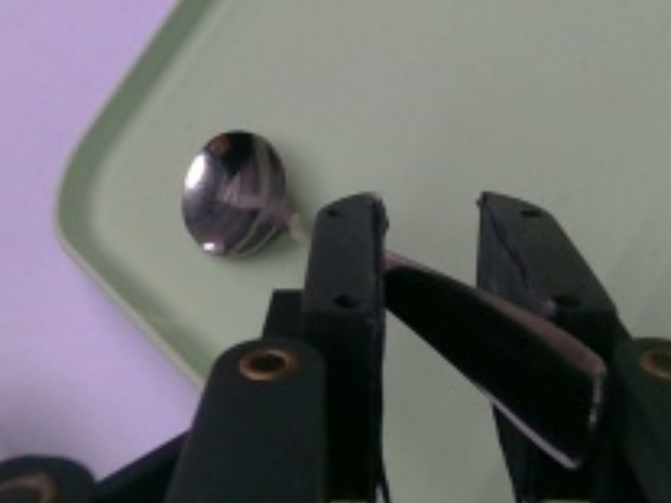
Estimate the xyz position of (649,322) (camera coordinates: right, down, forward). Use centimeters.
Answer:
(6.0, 1.4, 13.4)

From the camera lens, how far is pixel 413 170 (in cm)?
17.9

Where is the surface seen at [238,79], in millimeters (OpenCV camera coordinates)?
(-32, -58, 234)

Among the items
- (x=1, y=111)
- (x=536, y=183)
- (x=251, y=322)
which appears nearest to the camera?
(x=536, y=183)

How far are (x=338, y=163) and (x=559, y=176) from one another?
6.3 cm

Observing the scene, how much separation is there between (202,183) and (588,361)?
5.75 inches

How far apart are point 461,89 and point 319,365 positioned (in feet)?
0.411

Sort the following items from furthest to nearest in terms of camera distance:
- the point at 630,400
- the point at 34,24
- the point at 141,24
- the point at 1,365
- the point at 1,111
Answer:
the point at 34,24 → the point at 1,111 → the point at 141,24 → the point at 1,365 → the point at 630,400

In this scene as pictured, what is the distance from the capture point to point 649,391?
6.7 centimetres

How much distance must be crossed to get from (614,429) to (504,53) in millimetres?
127

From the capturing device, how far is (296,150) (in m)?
0.205

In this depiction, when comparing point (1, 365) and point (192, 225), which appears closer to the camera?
point (192, 225)

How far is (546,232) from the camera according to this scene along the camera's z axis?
99 mm

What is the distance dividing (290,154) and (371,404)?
0.447ft

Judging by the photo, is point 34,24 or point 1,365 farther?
point 34,24

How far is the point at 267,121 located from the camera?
21.8cm

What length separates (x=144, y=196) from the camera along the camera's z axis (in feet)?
0.778

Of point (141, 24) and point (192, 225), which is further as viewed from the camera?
point (141, 24)

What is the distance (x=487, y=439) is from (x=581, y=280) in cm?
6.7

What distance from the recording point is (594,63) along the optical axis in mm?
161

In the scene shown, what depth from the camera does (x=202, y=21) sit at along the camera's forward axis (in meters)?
0.257

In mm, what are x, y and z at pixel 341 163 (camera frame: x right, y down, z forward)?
(2, -24, 194)

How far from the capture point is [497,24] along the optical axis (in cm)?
18.2
